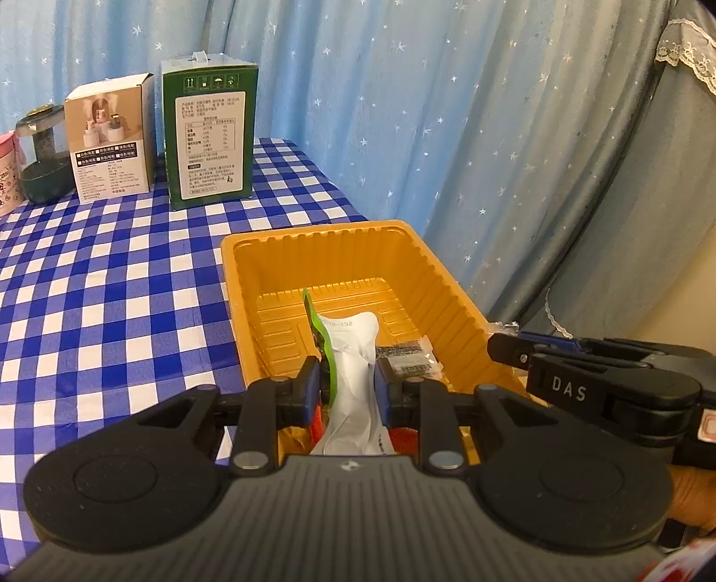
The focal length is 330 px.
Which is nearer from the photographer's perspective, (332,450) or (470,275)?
(332,450)

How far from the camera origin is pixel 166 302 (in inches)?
12.42

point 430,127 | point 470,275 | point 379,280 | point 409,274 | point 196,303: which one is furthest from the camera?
point 470,275

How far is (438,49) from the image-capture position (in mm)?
634

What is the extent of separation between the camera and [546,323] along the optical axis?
3.435 ft

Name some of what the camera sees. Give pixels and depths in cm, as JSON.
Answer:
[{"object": "table", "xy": [111, 277], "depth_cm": 31.8}, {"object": "white-and-green pouch", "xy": [354, 357], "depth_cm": 14.8}, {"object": "dark-printed packet", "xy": [409, 357], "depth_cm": 29.5}, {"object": "yellow tray", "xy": [451, 286], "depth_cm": 31.6}, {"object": "green box", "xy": [207, 134], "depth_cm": 38.2}, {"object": "white box", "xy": [110, 138], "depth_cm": 37.1}]

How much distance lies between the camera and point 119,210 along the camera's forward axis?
413 mm

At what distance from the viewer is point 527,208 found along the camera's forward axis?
0.923 meters

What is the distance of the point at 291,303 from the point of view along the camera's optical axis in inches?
13.74

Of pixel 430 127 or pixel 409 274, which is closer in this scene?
pixel 409 274

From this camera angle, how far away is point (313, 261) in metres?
0.355

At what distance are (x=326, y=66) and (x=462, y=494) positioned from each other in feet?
2.584

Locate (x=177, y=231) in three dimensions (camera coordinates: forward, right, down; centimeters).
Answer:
(39.6, -22.4, -6.8)

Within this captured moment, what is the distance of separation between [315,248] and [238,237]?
0.082 meters

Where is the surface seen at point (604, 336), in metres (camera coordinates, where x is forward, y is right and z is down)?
(0.918, 0.913, 0.191)

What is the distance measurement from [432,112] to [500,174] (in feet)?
0.893

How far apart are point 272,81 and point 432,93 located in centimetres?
39.5

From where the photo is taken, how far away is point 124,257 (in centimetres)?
34.4
